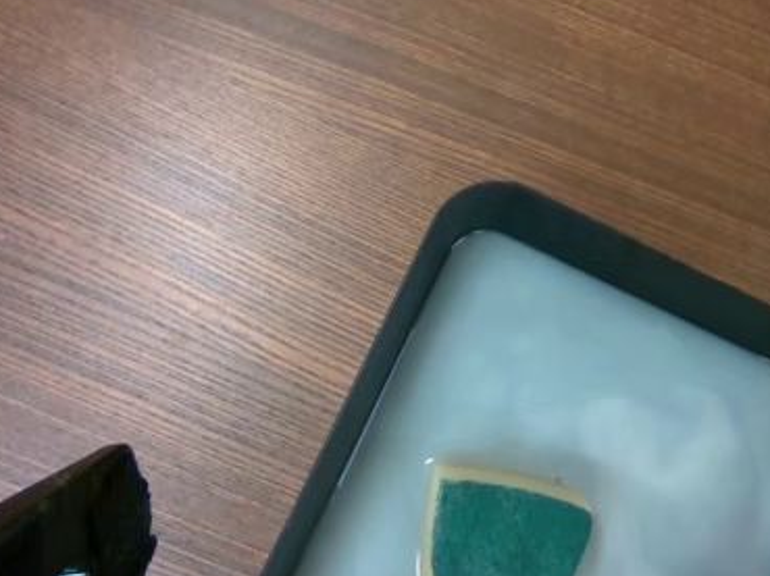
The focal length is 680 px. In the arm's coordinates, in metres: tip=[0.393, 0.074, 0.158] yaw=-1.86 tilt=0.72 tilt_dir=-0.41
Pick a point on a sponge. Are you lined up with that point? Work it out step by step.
Sponge: at (506, 520)
Going straight down, the gripper lands at: (436, 443)
Error right in the picture ≈ 0.023 m
Error up in the picture ≈ -0.024 m
Picture right, in the arm's axes = (cos(yaw), sin(yaw)) = (cos(-1.86), sin(-1.86)) = (-0.285, -0.958)
Picture up, in the arm's axes = (-sin(yaw), cos(yaw)) = (0.958, -0.285)
Move = error right · picture right + error up · picture up = 0.023 · (-0.285, -0.958) + (-0.024) · (0.958, -0.285) = (-0.030, -0.015) m
Target = tip + move = (0.393, 0.074) + (-0.030, -0.015) = (0.363, 0.059) m
Distance to move = √((-0.030)² + (-0.015)²) = 0.034 m
Lined up (within 0.02 m)? 0.034 ≥ 0.02, so no
